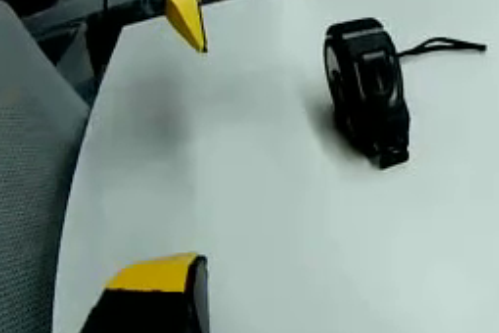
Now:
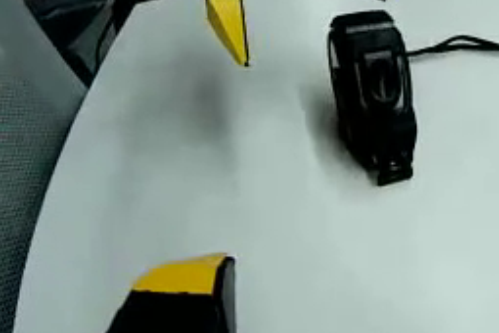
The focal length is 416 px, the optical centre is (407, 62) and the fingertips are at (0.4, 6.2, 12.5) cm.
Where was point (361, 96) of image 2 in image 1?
[360, 90]
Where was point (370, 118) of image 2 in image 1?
[368, 109]
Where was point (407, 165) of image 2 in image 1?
[404, 149]
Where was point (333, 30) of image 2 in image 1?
[330, 37]
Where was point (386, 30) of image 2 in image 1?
[378, 34]
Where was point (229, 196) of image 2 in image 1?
[238, 197]
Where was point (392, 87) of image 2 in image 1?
[387, 81]
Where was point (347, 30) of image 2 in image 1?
[343, 36]
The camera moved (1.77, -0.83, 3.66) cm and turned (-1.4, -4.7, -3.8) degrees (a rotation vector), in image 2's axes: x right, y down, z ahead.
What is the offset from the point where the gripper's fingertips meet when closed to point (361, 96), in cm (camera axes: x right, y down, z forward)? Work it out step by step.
Same point in image 1: (360, 90)
Lens distortion: small
Without the rotation = (360, 90) rotated by (1.4, 4.7, 3.8) degrees = (393, 78)
Disparity in x = 393 - 361 = 32 px
Pixels from centre = 393 - 407 = -14 px
Depth = (focal length * move right - pixels from centre * move ahead) / disparity = (416 * 1.77 - (-14) * 3.66) / 32 = (736.32 - (-51.24)) / 32 = 787.56 / 32 = 24.6 cm
Right of the camera = (x - centre x) * depth / focal length = (361 - 407) * 24.6 / 416 = -2.7 cm
Down from the camera = (y - centre y) * depth / focal length = (96 - 62) * 24.6 / 416 = 2.0 cm
From the fingertips = (right, down, depth) - fingertips = (-2.7, 2.0, 24.6) - (0.4, 6.2, 12.5) = (-3.1, -4.2, 12.1) cm
Between the fingers? no
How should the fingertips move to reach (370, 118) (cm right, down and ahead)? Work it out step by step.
Same point in image 1: (368, 109)
Lens distortion: small
Without the rotation = (368, 109) rotated by (1.4, 4.7, 3.8) degrees = (400, 97)
Disparity in x = 400 - 370 = 30 px
Pixels from centre = 400 - 407 = -7 px
Depth = (focal length * move right - pixels from centre * move ahead) / disparity = (416 * 1.77 - (-7) * 3.66) / 30 = (736.32 - (-25.62)) / 30 = 761.94 / 30 = 25.4 cm
Right of the camera = (x - centre x) * depth / focal length = (370 - 407) * 25.4 / 416 = -2.3 cm
Down from the camera = (y - centre y) * depth / focal length = (118 - 62) * 25.4 / 416 = 3.4 cm
From the fingertips = (right, down, depth) - fingertips = (-2.3, 3.4, 25.4) - (0.4, 6.2, 12.5) = (-2.7, -2.8, 12.9) cm
Between the fingers? no
